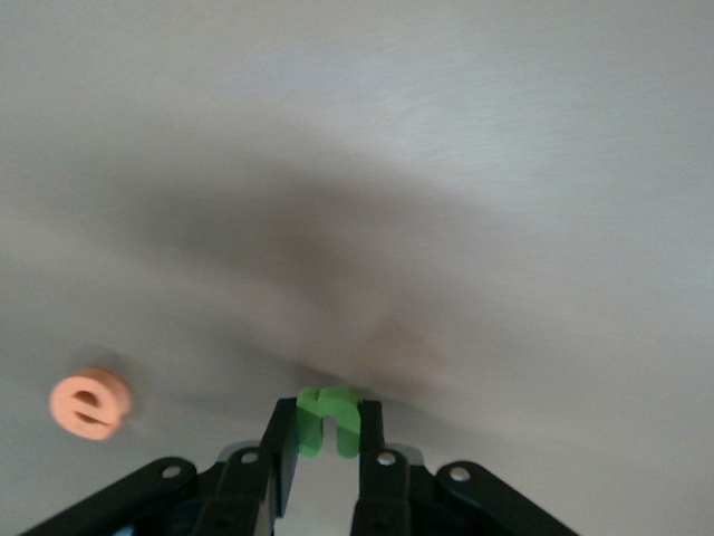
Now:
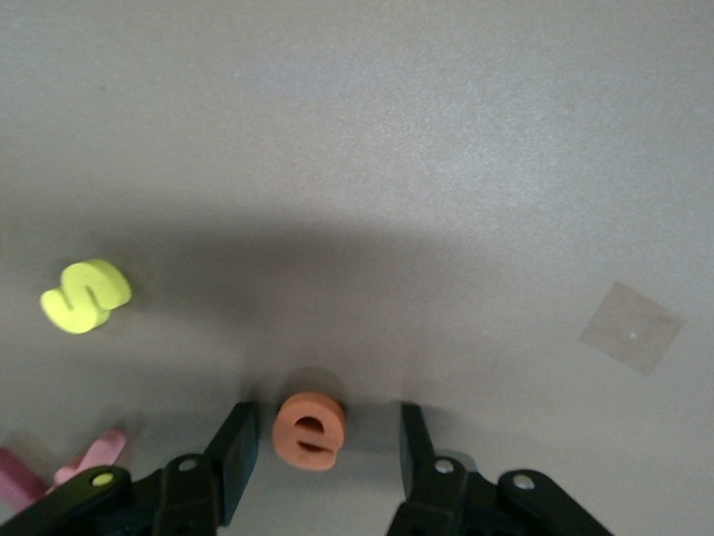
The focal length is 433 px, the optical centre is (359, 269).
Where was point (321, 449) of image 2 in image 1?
[99, 421]
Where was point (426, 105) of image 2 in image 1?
[217, 120]
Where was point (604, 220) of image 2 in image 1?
[377, 255]
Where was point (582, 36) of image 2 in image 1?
[373, 76]
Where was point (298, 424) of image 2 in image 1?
[78, 396]
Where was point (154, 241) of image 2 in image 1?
out of view
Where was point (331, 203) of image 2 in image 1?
[122, 199]
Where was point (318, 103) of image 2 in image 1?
[114, 101]
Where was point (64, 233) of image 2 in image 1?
out of view
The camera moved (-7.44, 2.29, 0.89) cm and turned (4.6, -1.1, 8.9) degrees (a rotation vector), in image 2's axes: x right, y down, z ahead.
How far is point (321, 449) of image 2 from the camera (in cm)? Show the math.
In image 1: (99, 421)
Lens distortion: small
Without the rotation = (99, 421) rotated by (-4.6, 1.1, -8.9) degrees = (131, 499)
Shift in x = 131 - 321 = -190 px
Pixels from centre = 131 - 359 = -228 px
Depth = (focal length * move right - pixels from centre * move ahead) / shift = (433 * (-7.44) - (-228) * 0.89) / (-190) = (-3221.52 - (-202.92)) / (-190) = -3018.6 / (-190) = 15.9 cm
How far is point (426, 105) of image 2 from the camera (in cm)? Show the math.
In image 1: (217, 120)
Lens distortion: small
Without the rotation = (217, 120) rotated by (-4.6, 1.1, -8.9) degrees = (211, 181)
Shift in x = 211 - 426 = -215 px
Pixels from centre = 211 - 359 = -148 px
Depth = (focal length * move right - pixels from centre * move ahead) / shift = (433 * (-7.44) - (-148) * 0.89) / (-215) = (-3221.52 - (-131.72)) / (-215) = -3089.8 / (-215) = 14.4 cm
